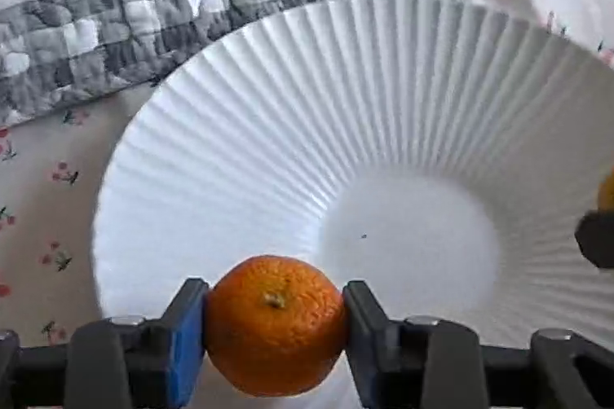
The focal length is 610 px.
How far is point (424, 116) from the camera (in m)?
0.243
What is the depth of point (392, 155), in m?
0.239
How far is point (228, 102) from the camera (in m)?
0.234
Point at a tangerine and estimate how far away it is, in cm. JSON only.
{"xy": [278, 324], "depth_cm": 12.4}
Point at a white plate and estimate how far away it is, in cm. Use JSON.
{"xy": [366, 108], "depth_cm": 24.5}
